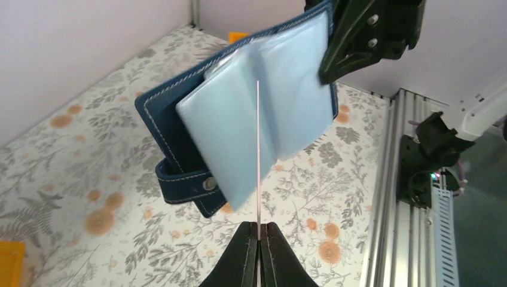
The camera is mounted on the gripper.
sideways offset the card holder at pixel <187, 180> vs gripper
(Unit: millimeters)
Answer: left 44
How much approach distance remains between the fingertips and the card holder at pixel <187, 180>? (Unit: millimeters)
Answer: 64
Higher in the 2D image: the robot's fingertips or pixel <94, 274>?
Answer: the robot's fingertips
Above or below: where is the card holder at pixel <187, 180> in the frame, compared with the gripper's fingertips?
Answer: above
